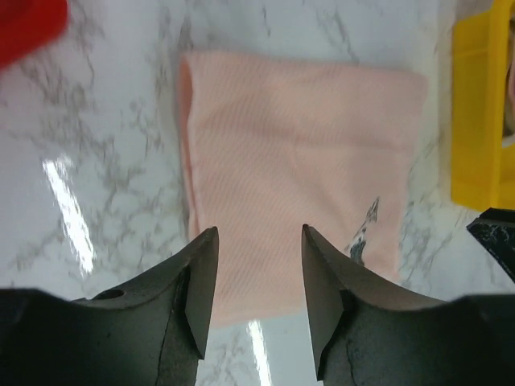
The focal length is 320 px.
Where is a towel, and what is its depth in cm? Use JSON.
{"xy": [294, 144], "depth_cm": 30.7}
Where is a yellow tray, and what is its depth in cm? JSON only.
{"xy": [484, 165], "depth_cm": 35.2}
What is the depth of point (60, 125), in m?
0.230
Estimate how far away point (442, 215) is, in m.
0.414
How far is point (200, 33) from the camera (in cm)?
25.4
